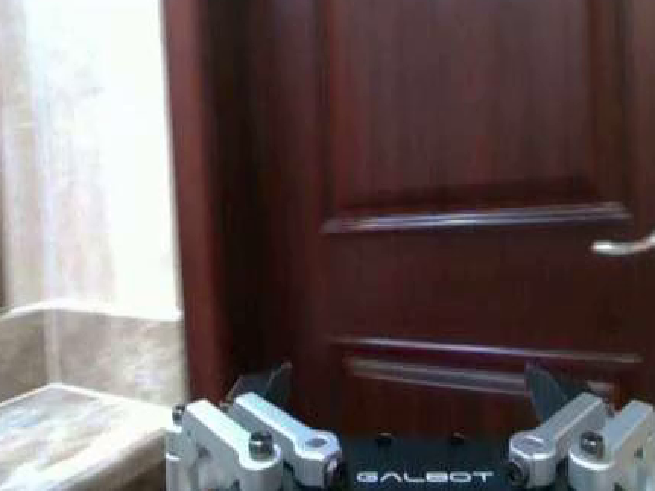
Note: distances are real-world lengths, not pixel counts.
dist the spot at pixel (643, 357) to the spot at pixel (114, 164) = 896 millimeters
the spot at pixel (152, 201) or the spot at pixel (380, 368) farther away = the spot at pixel (152, 201)
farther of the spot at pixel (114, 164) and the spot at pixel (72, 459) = the spot at pixel (114, 164)
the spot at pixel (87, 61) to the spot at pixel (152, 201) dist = 269 millimeters
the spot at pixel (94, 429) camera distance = 853 millimeters
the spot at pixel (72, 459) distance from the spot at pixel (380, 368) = 458 millimeters
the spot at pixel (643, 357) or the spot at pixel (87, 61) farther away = the spot at pixel (87, 61)
